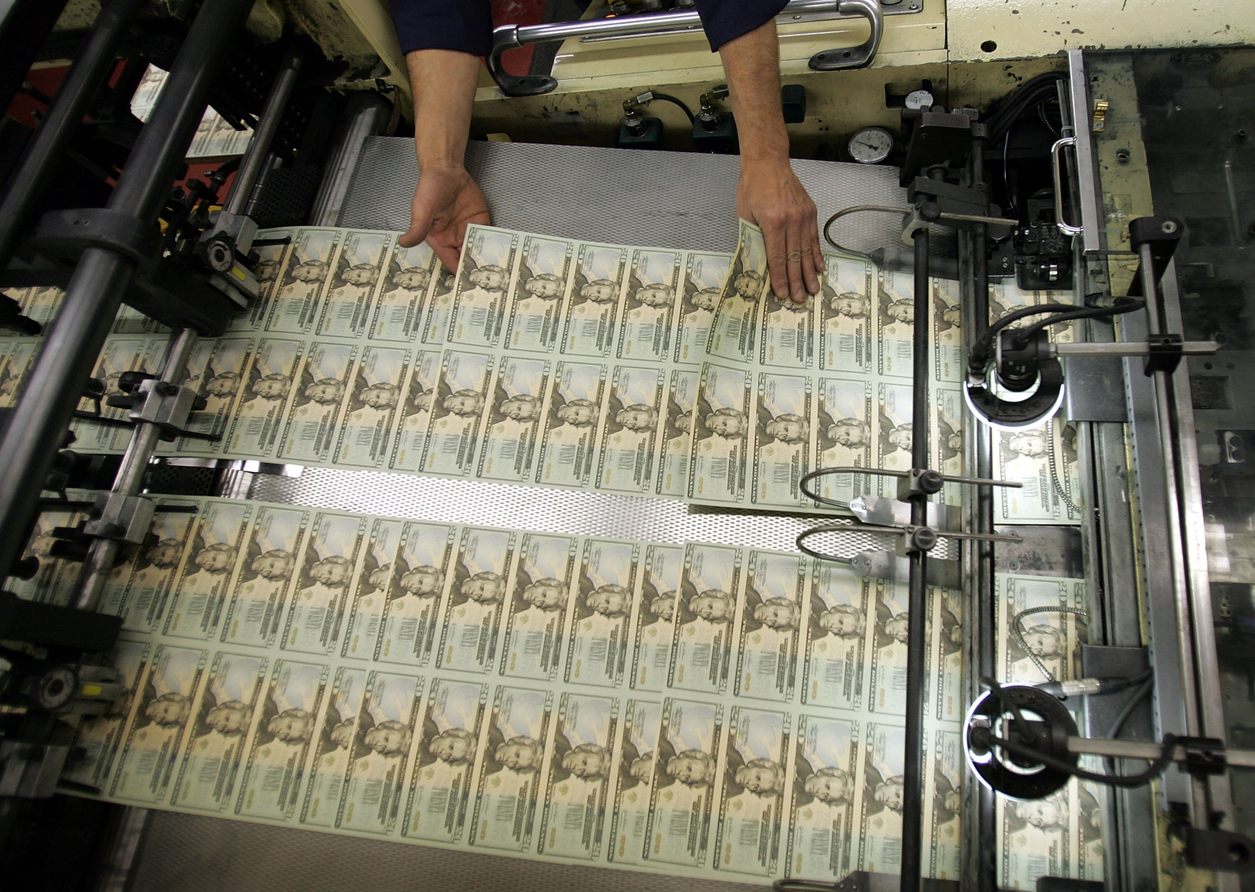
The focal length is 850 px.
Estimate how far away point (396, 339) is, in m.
1.278
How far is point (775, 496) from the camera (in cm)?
114.3
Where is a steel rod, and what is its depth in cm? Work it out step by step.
Location: (1174, 519)
Edge pixels: (1148, 244), (1204, 821)
Span in the image = sqrt((1204 - 1148)**2 + (821 - 244)**2) = 580 px
Real span ~ 63.0 cm
Distance from the camera = focal length * real span / span in the image = 850 * 63.0 / 580 = 92.3 cm
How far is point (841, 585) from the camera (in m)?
1.098
